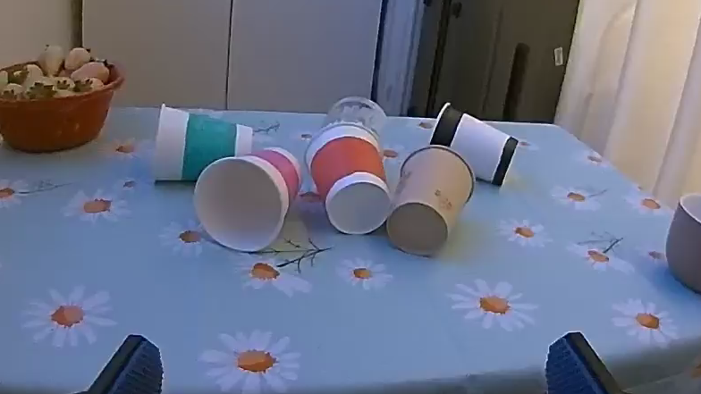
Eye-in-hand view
How wide is the orange-banded paper cup at (347, 164) from the gripper's point of view? [millimeters]
Answer:
59
